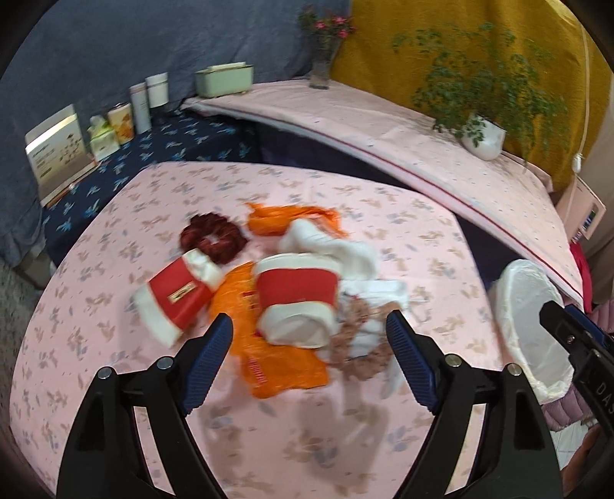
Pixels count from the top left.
- the orange plastic bag near (269, 369) depth (from camera) (cm): 18
- sensor-to-dark red scrunchie near (213, 238) distance (cm): 27
- camera depth of the brown frilly scrap near (361, 346) (cm): 19
- the pink floral table near (154, 215) vs the spot at pixel (415, 187) nearer: pink floral table near (154, 215)
- sensor-to-spot at pixel (415, 146) distance (cm): 52
